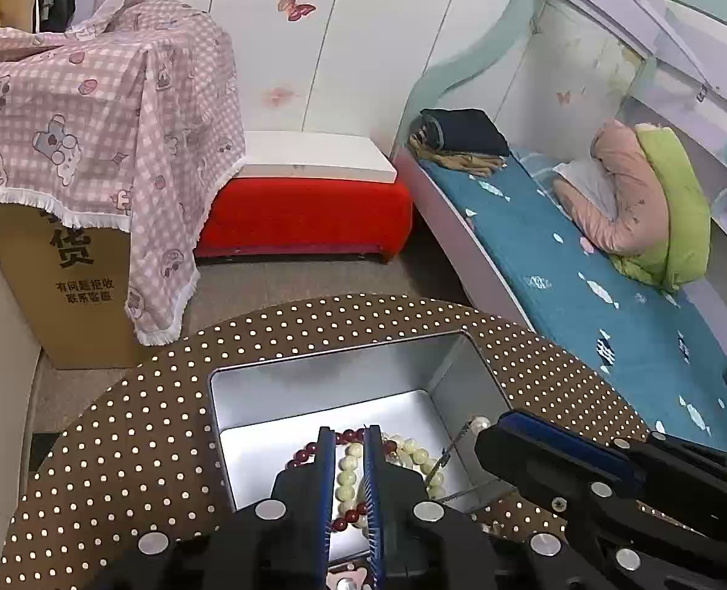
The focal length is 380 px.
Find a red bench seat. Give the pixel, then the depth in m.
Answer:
(307,213), 1.217 m

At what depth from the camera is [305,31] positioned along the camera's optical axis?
108.1 centimetres

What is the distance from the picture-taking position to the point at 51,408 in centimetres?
76.4

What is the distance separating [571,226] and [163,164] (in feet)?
4.472

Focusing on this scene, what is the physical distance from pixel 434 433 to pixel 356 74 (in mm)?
1371

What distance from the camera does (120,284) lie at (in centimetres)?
73.5

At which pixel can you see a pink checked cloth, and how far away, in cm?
(104,115), 44.0 cm

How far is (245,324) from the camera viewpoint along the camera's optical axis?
0.265m

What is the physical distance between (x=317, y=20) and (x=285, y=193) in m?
0.651

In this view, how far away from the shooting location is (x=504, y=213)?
3.864 ft

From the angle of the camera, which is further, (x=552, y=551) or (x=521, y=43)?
(x=521, y=43)

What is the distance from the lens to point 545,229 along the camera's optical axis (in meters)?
1.200

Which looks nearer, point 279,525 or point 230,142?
point 279,525

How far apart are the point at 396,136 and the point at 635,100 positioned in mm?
1339

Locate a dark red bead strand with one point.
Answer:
(305, 455)

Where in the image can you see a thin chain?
(444,456)

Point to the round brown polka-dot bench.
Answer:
[117,472]

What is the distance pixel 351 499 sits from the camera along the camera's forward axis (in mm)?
187

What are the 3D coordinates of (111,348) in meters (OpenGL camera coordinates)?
(-0.679, -0.124, -0.857)

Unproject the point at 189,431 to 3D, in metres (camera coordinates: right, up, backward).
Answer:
(-0.104, -0.079, -0.199)

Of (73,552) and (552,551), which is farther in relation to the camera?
(73,552)

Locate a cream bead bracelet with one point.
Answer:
[415, 454]

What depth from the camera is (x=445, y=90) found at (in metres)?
1.347
